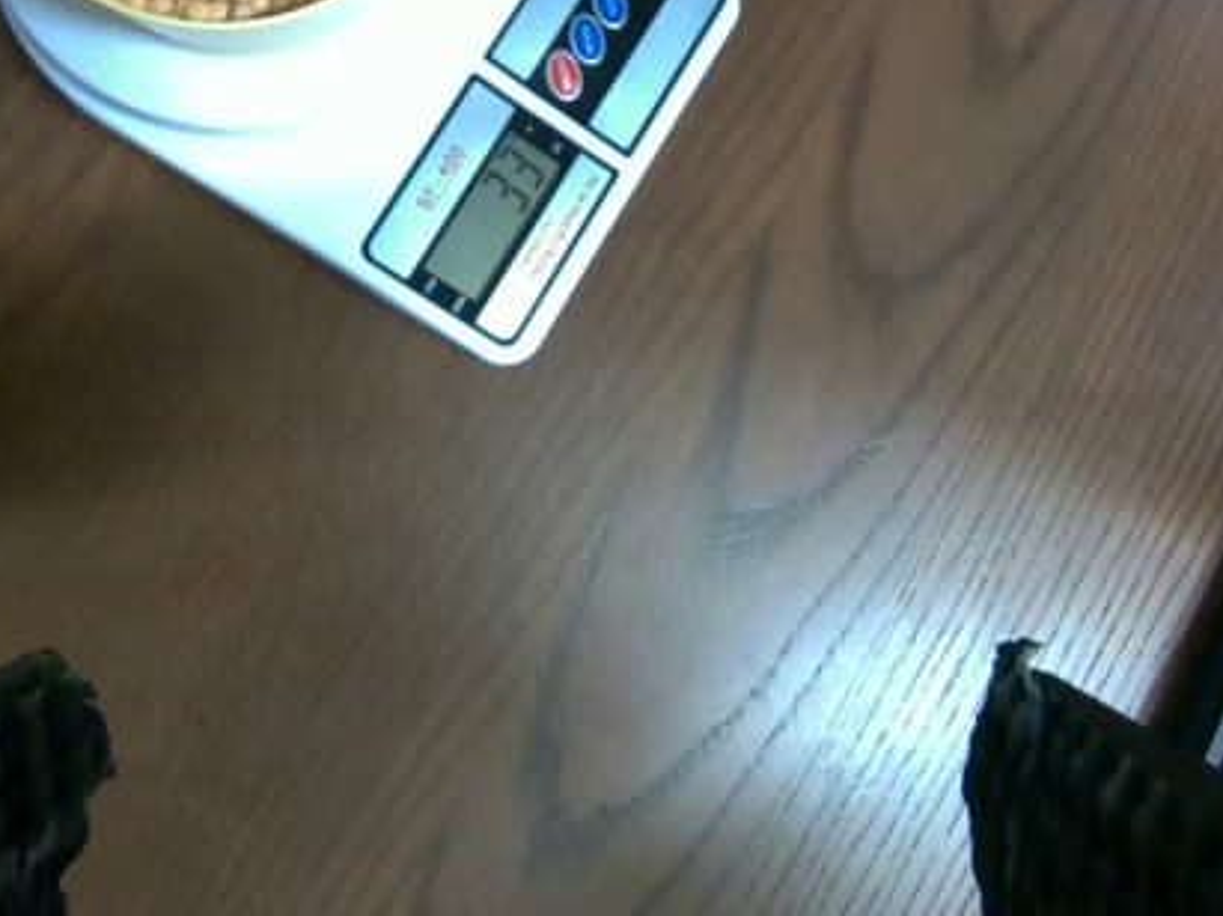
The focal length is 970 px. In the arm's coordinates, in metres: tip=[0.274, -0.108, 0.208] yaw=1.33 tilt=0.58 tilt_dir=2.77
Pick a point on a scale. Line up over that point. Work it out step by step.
Scale: pixel (432, 141)
Going straight down, the gripper lands at: (478, 568)
Gap right in the picture ≈ -0.018 m
Gap up in the picture ≈ 0.131 m
Picture right, in the arm's axes = (cos(yaw), sin(yaw)) = (cos(1.33), sin(1.33)) = (0.238, 0.971)
Picture up, in the arm's axes = (-sin(yaw), cos(yaw)) = (-0.971, 0.238)
Move = gap right × picture right + gap up × picture up = -0.018 × (0.238, 0.971) + 0.131 × (-0.971, 0.238) = (-0.131, 0.014) m
Target = tip + move = (0.274, -0.108) + (-0.131, 0.014) = (0.143, -0.094) m
Length of the move = √((-0.131)² + 0.014²) = 0.132 m
Lined up already (within 0.02 m)? 0.132 ≥ 0.02, so no
